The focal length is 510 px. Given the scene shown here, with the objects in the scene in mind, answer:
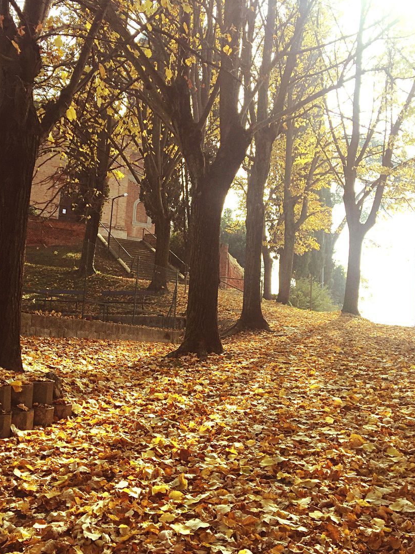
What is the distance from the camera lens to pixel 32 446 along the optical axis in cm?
443

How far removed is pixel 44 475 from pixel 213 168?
671 cm

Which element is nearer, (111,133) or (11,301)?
(11,301)

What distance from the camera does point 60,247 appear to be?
86.3ft

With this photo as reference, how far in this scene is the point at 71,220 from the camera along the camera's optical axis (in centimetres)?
3026

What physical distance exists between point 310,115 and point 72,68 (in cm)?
1390

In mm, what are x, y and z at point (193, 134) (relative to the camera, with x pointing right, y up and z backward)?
(-264, 2622, -9395)

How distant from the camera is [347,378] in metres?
7.70

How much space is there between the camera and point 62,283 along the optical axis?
60.9 ft

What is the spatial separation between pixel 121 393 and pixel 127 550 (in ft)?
12.3

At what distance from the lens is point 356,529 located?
3.32 m

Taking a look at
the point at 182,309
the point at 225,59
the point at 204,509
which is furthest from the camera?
the point at 182,309

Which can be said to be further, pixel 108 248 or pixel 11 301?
pixel 108 248

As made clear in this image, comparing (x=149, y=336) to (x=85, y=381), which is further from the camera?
(x=149, y=336)

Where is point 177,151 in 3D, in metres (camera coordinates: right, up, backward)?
(-1.10, 4.68, -18.97)

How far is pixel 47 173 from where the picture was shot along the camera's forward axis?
33.0m

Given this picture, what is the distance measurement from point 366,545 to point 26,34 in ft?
20.1

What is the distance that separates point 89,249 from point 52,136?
8830 mm

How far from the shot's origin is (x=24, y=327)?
34.5ft

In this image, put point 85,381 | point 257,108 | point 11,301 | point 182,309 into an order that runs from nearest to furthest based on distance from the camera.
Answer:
point 11,301
point 85,381
point 257,108
point 182,309

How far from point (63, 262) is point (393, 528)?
70.0ft

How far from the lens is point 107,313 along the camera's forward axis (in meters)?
14.5

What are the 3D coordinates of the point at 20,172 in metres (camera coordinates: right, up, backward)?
(-2.19, 1.22, -5.91)
